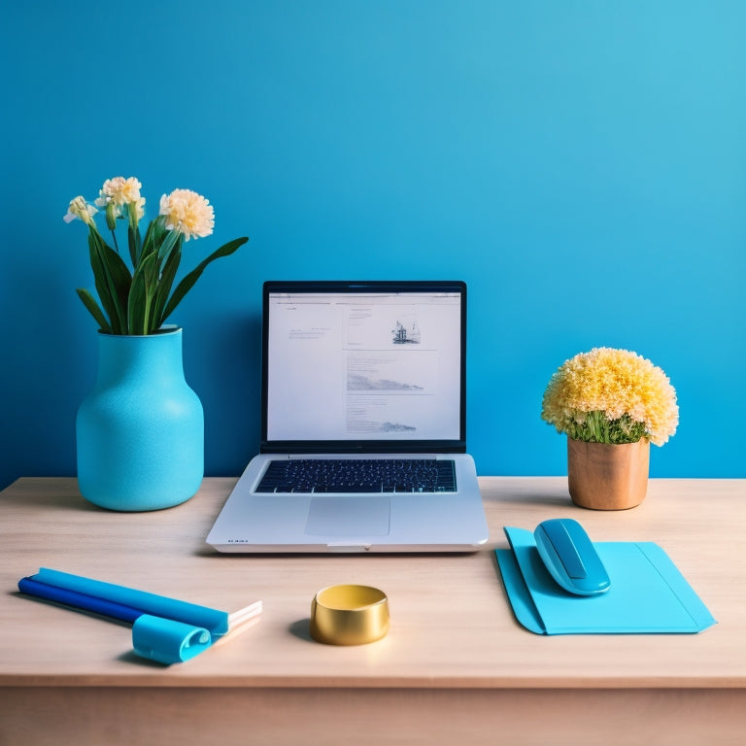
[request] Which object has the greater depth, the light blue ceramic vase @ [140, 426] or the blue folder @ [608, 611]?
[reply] It would be the light blue ceramic vase.
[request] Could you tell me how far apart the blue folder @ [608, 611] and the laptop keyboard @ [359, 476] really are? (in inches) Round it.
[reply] roughly 17 in
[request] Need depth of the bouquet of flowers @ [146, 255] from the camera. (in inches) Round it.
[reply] Somewhere near 62 in.
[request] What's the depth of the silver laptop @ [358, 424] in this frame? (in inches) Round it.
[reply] It's roughly 68 in from the lens.
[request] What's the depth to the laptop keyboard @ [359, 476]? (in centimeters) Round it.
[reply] Somewhere near 164 cm.
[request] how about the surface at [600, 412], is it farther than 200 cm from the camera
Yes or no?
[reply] No
